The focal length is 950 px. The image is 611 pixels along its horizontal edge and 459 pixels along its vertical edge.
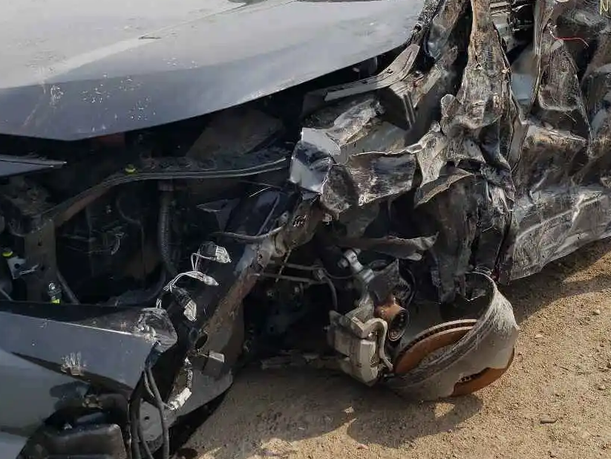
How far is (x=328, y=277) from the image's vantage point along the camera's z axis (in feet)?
8.92

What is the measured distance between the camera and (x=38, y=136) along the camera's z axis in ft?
7.06

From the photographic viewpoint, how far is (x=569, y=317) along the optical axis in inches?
150

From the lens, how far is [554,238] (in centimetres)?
339

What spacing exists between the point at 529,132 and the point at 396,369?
0.89m

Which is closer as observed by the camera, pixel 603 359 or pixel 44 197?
pixel 44 197

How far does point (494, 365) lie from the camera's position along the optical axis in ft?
9.91

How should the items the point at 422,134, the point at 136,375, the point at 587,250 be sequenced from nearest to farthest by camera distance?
the point at 136,375
the point at 422,134
the point at 587,250

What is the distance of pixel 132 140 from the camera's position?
2.34 m

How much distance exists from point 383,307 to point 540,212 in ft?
2.64

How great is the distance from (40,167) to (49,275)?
27cm

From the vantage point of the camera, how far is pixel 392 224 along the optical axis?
2839 mm

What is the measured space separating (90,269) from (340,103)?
2.58 ft

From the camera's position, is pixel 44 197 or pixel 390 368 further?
pixel 390 368

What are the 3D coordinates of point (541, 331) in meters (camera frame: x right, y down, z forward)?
(0.89, 0.38, 3.69)

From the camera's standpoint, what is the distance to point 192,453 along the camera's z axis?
291cm

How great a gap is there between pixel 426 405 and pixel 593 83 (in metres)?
1.28

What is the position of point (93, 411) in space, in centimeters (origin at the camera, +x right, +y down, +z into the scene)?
(-47, 40, 214)

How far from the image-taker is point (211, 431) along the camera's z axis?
3.04 metres

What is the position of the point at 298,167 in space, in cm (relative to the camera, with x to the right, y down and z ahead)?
(-2, -15, 235)

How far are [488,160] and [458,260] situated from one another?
12.6 inches

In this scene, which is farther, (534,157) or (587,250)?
(587,250)

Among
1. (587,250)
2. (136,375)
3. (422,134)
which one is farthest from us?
(587,250)
